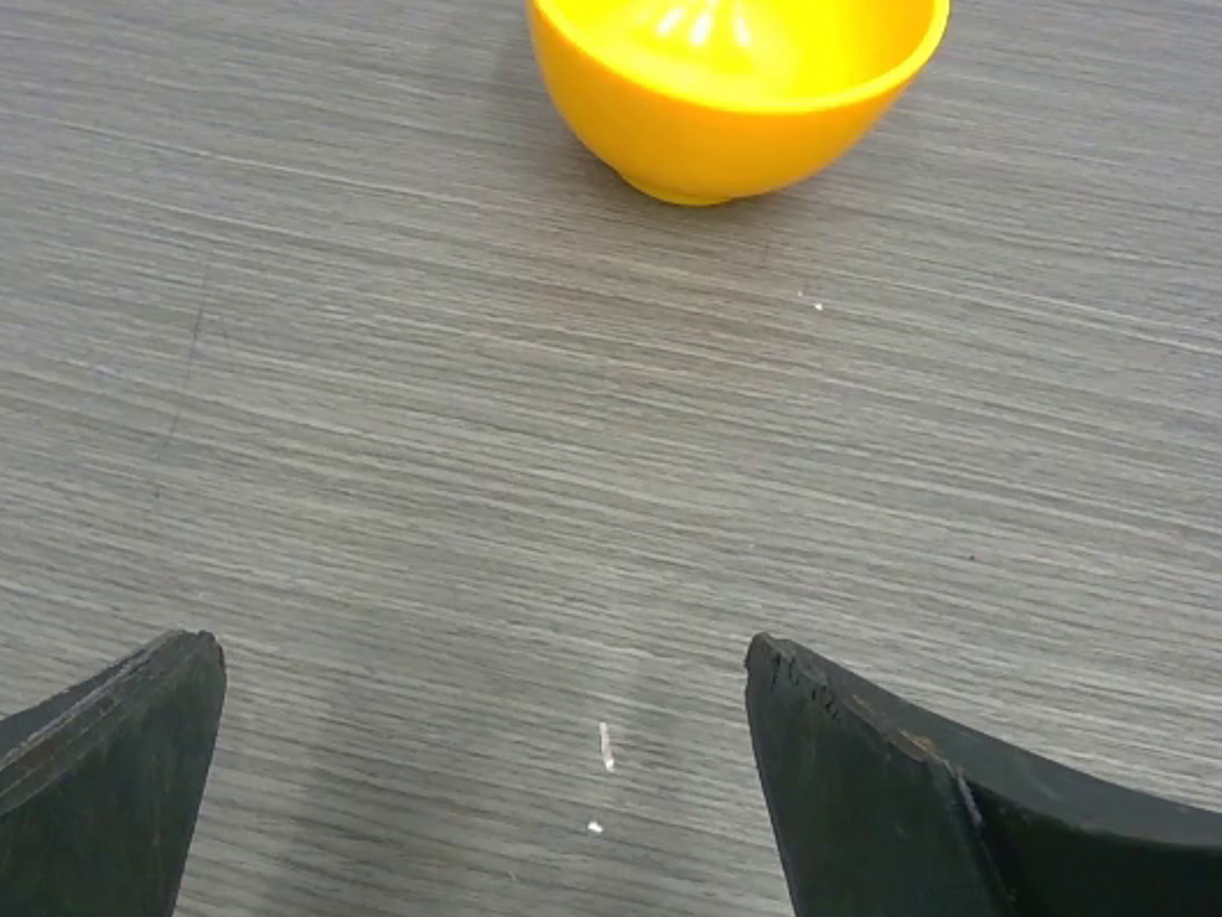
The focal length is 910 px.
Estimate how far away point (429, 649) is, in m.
0.21
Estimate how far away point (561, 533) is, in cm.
22.2
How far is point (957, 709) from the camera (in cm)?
20.7
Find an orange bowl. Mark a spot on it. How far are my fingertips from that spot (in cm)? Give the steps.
Where the fingertips would meet: at (484, 663), depth ≈ 14.9 cm
Orange bowl: at (734, 75), depth ≈ 27.4 cm
Ahead = object depth − fingertip depth = 27.4 − 14.9 = 12.5 cm
Right of the fingertips ≈ 7.3 cm
Down from the fingertips ≈ -16.3 cm
Total distance = √(ahead² + right² + down²) = √(12.5² + 7.3² + (-16.3)²) = 21.8 cm
